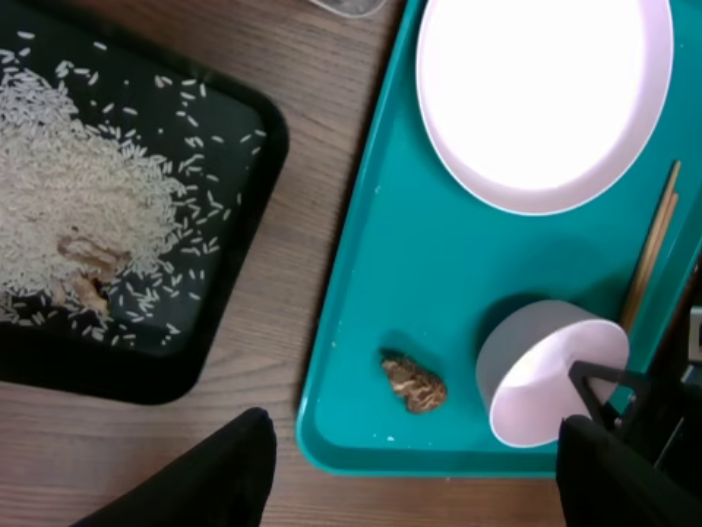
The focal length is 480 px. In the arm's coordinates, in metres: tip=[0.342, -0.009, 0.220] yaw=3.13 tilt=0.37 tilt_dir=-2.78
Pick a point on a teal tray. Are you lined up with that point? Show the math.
Teal tray: pixel (443, 261)
Going straight down, the gripper lands at: (296, 208)
Gap right in the picture ≈ 0.101 m
Gap up in the picture ≈ -0.044 m
Picture right, in the arm's axes = (cos(yaw), sin(yaw)) = (cos(3.13), sin(3.13)) = (-1.000, 0.012)
Picture up, in the arm's axes = (-sin(yaw), cos(yaw)) = (-0.012, -1.000)
Move = gap right · picture right + gap up · picture up = 0.101 · (-1.000, 0.012) + (-0.044) · (-0.012, -1.000) = (-0.100, 0.045) m
Goal = tip + move = (0.342, -0.009) + (-0.100, 0.045) = (0.242, 0.036) m
Distance to move = √((-0.100)² + 0.045²) = 0.110 m
Lined up (within 0.02 m)? 0.110 ≥ 0.02, so no
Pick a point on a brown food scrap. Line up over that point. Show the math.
Brown food scrap: pixel (419, 385)
Going straight down, the gripper lands at: (296, 208)
Gap right in the picture ≈ 0.074 m
Gap up in the picture ≈ -0.127 m
Picture right, in the arm's axes = (cos(yaw), sin(yaw)) = (cos(3.13), sin(3.13)) = (-1.000, 0.012)
Picture up, in the arm's axes = (-sin(yaw), cos(yaw)) = (-0.012, -1.000)
Move = gap right · picture right + gap up · picture up = 0.074 · (-1.000, 0.012) + (-0.127) · (-0.012, -1.000) = (-0.072, 0.128) m
Goal = tip + move = (0.342, -0.009) + (-0.072, 0.128) = (0.270, 0.119) m
Distance to move = √((-0.072)² + 0.128²) = 0.147 m
Lined up already (within 0.02 m)? 0.147 ≥ 0.02, so no
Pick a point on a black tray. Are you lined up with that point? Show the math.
Black tray: pixel (142, 372)
Going straight down, the gripper lands at: (296, 208)
Gap right in the picture ≈ -0.100 m
Gap up in the picture ≈ -0.094 m
Picture right, in the arm's axes = (cos(yaw), sin(yaw)) = (cos(3.13), sin(3.13)) = (-1.000, 0.012)
Picture up, in the arm's axes = (-sin(yaw), cos(yaw)) = (-0.012, -1.000)
Move = gap right · picture right + gap up · picture up = -0.100 · (-1.000, 0.012) + (-0.094) · (-0.012, -1.000) = (0.101, 0.093) m
Goal = tip + move = (0.342, -0.009) + (0.101, 0.093) = (0.443, 0.084) m
Distance to move = √(0.101² + 0.093²) = 0.137 m
Lined up (within 0.02 m)? 0.137 ≥ 0.02, so no
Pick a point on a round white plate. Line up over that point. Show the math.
Round white plate: pixel (544, 70)
Going straight down, the gripper lands at: (296, 208)
Gap right in the picture ≈ 0.166 m
Gap up in the picture ≈ 0.085 m
Picture right, in the arm's axes = (cos(yaw), sin(yaw)) = (cos(3.13), sin(3.13)) = (-1.000, 0.012)
Picture up, in the arm's axes = (-sin(yaw), cos(yaw)) = (-0.012, -1.000)
Move = gap right · picture right + gap up · picture up = 0.166 · (-1.000, 0.012) + 0.085 · (-0.012, -1.000) = (-0.167, -0.083) m
Goal = tip + move = (0.342, -0.009) + (-0.167, -0.083) = (0.175, -0.092) m
Distance to move = √((-0.167)² + (-0.083)²) = 0.186 m
Lined up already (within 0.02 m)? 0.186 ≥ 0.02, so no
